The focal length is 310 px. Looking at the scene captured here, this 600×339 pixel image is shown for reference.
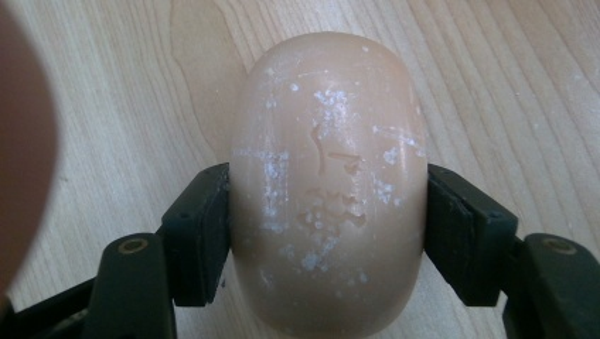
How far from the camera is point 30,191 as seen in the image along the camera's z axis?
0.342 ft

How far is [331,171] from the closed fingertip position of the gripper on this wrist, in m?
0.040

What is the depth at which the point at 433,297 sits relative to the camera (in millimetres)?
100

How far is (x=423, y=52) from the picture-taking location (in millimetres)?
105

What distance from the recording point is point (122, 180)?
0.104 metres

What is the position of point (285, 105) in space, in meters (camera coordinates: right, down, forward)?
(-0.004, -0.016, 0.076)

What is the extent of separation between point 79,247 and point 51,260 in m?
0.010

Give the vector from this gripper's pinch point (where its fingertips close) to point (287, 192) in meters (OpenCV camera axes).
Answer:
(-0.012, -0.001, -0.039)

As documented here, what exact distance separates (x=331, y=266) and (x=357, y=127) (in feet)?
0.110

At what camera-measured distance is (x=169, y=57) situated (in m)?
0.106

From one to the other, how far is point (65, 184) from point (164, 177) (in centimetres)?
3.4

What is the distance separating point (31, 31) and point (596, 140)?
0.650ft

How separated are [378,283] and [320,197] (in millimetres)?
25

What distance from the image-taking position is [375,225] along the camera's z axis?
0.073 m

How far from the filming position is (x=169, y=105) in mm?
105

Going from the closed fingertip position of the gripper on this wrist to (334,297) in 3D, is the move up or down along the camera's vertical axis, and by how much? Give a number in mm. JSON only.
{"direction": "down", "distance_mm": 24}

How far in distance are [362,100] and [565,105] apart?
0.079m

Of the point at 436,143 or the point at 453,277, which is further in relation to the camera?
the point at 436,143

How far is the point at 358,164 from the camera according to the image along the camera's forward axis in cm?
7.3

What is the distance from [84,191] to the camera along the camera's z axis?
10.4 centimetres

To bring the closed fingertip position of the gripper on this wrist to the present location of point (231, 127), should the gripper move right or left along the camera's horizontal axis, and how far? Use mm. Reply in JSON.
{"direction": "left", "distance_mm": 32}

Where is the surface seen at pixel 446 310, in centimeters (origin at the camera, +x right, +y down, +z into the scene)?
(4.8, 4.6, 9.9)

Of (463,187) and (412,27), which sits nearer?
(463,187)

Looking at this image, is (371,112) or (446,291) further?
(446,291)

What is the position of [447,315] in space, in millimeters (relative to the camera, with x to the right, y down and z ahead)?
(48, 48, 99)
